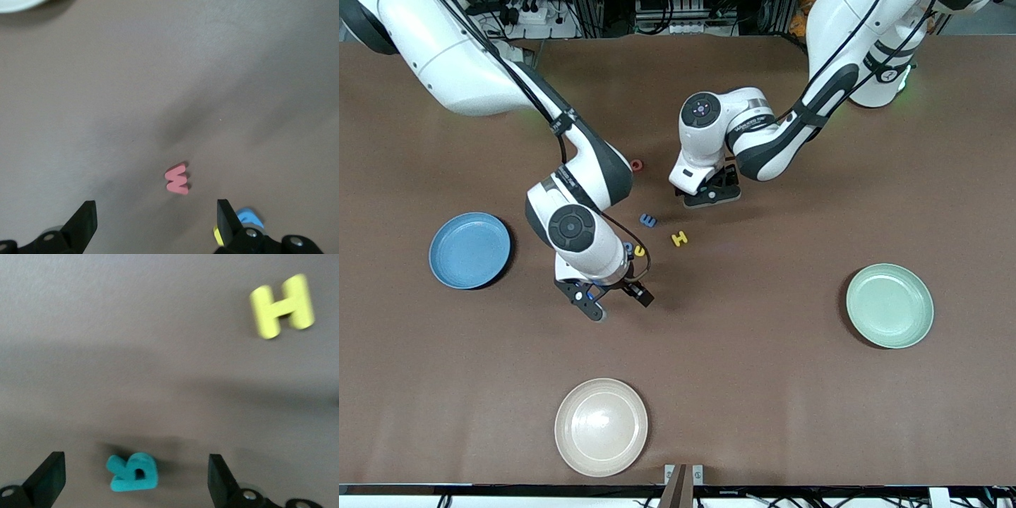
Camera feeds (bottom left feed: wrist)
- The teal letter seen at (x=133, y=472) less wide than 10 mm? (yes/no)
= no
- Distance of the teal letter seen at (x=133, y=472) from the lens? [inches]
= 6.8
